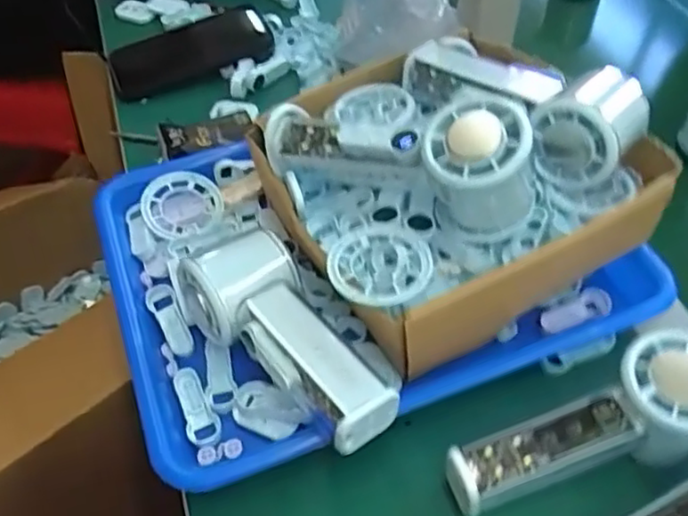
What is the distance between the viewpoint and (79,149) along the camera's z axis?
0.966 meters

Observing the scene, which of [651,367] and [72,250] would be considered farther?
[72,250]

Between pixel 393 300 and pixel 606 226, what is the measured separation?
0.410ft

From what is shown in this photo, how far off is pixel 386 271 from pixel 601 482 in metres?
0.165

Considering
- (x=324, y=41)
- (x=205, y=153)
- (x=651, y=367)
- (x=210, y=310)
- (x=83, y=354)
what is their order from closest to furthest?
(x=651, y=367)
(x=210, y=310)
(x=205, y=153)
(x=324, y=41)
(x=83, y=354)

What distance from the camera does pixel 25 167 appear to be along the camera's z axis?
101.2 cm

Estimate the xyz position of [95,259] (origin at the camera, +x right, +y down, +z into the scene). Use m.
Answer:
(-0.351, 0.002, 0.940)

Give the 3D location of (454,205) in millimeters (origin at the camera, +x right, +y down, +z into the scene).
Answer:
(66, -31, 398)

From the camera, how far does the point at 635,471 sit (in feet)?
1.196

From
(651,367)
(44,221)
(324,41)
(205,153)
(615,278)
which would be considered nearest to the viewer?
(651,367)

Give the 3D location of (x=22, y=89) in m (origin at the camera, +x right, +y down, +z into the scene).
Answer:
(-0.455, -0.239, 0.940)

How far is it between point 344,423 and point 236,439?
8.4 cm

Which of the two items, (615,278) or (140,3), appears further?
(140,3)

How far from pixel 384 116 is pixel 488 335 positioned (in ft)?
0.551

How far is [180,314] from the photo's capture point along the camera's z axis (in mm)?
435

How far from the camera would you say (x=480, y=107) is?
358mm

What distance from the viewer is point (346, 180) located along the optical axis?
41.2cm

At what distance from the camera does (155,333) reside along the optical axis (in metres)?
0.425

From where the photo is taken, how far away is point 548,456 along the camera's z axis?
1.120ft

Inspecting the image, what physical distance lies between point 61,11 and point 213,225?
1.499 ft

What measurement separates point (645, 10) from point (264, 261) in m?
0.700

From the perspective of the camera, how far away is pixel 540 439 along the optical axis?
0.346 m
